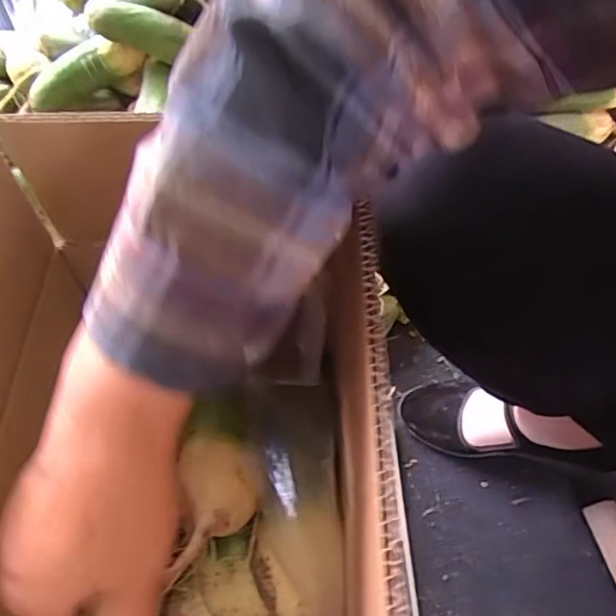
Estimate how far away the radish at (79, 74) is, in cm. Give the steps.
Edge pixels: (31, 109), (134, 48)
Physical span ≈ 15.9 cm
Span in pixels = sqrt((134 - 31)^2 + (109 - 48)^2) = 120 px
Focal length ≈ 560 px
Depth = focal length * physical span / span in pixels = 560 * 15.9 / 120 = 74.2 cm
